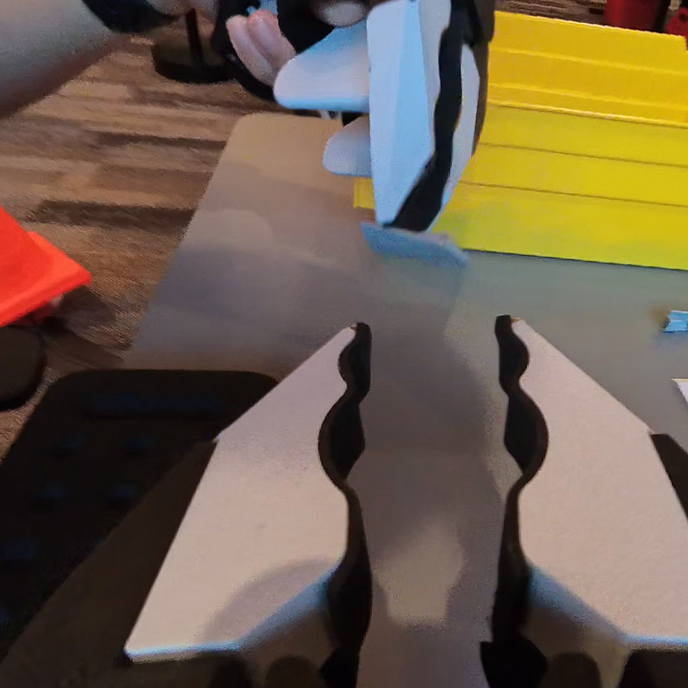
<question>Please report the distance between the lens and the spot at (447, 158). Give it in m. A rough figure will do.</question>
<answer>0.19 metres</answer>
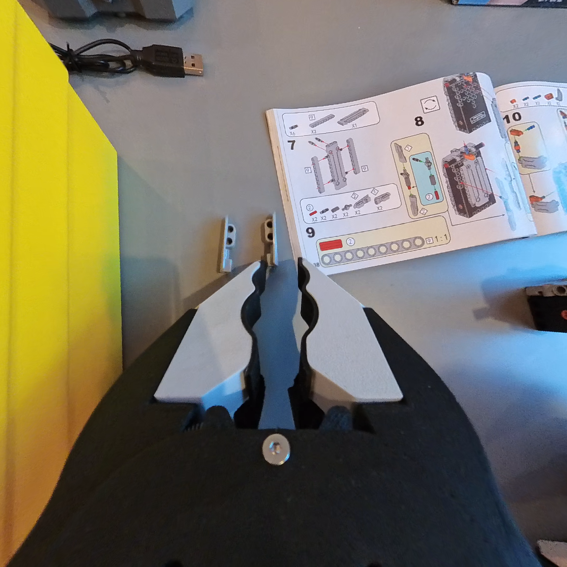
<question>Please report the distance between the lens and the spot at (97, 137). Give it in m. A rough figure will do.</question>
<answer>0.13 metres</answer>
